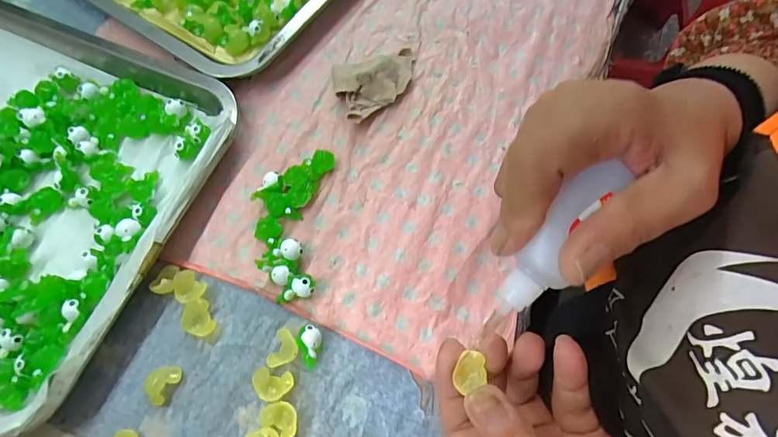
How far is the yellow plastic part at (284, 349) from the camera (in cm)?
28.2
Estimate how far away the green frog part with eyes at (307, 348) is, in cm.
28.2
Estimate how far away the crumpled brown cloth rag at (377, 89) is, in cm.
35.3
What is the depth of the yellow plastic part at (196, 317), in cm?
28.9
